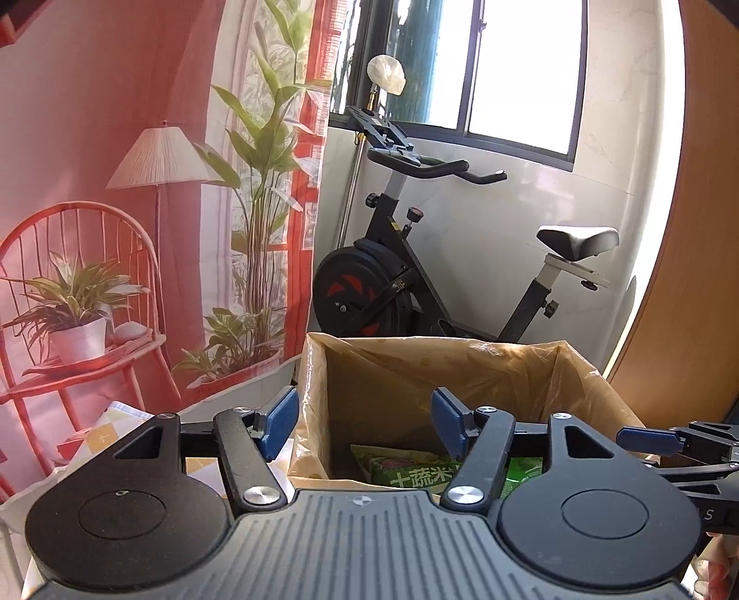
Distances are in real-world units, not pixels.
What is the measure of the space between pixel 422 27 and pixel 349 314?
144.2 centimetres

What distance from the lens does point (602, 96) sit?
77.6 cm

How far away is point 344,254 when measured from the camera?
1270mm

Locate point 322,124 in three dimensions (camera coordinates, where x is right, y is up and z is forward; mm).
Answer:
(-115, 524, 853)

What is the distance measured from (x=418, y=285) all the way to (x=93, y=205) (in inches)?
38.05

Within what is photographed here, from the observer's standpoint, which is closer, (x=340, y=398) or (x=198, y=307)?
(x=340, y=398)

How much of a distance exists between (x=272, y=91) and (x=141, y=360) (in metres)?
0.710

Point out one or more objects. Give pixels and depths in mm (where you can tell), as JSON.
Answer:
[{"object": "wooden panel", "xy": [693, 277]}, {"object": "tan plastic bag", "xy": [462, 369], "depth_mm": 352}, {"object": "printed red backdrop", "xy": [116, 208], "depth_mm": 518}]

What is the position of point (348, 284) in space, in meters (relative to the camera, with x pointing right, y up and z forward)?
(-0.058, 0.108, 1.300)

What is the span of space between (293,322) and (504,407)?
81.3 centimetres

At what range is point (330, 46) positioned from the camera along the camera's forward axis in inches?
28.98

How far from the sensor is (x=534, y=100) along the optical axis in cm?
104.9

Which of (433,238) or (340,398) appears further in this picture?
(433,238)

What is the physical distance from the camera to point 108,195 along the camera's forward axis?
19.37 inches

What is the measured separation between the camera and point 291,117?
2.511 ft

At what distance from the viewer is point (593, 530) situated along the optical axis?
0.042 metres

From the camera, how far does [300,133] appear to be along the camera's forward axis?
812 millimetres
